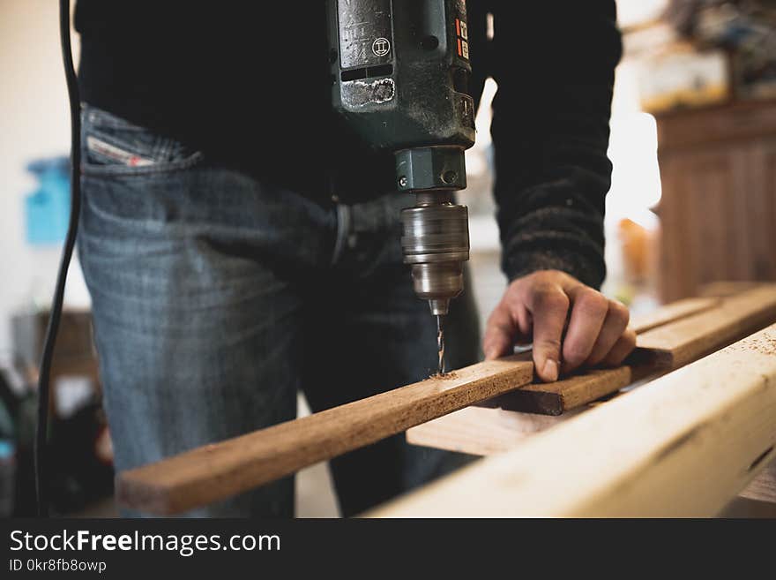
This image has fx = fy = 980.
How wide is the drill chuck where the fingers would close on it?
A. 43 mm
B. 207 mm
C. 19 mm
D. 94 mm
A
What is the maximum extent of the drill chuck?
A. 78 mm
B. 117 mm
A
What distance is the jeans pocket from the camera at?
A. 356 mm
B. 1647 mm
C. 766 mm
C
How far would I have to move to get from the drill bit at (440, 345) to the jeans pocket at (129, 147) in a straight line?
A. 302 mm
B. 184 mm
A
